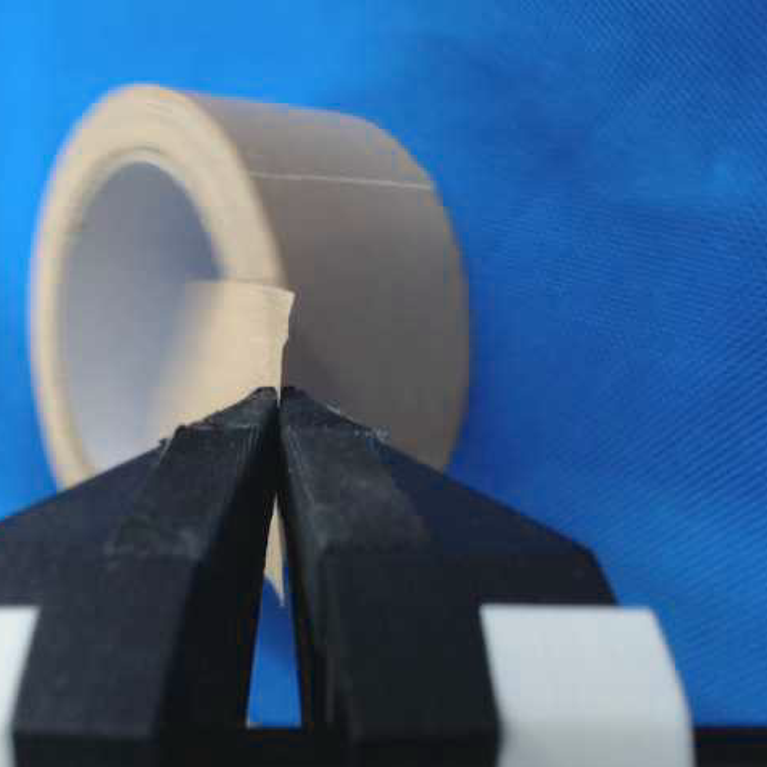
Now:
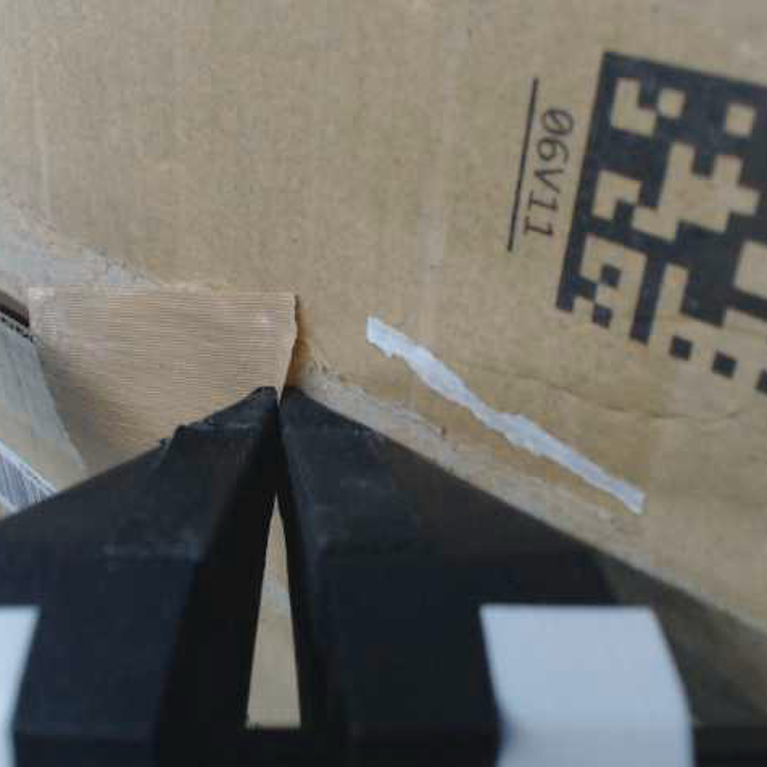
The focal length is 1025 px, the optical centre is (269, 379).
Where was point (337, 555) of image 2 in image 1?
on the gripper
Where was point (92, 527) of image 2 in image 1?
on the gripper
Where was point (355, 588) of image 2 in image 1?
on the gripper
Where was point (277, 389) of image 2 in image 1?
moved
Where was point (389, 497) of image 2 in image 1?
on the gripper
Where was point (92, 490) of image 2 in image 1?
on the gripper
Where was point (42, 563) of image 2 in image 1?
on the gripper
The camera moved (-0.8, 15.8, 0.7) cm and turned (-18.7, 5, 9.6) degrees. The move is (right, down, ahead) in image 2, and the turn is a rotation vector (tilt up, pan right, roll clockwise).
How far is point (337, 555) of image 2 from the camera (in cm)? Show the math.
In image 1: it moves with the camera, so can't triangulate
Depth ≈ 8.8 cm
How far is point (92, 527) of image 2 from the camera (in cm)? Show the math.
In image 1: it moves with the camera, so can't triangulate
Depth ≈ 9.5 cm
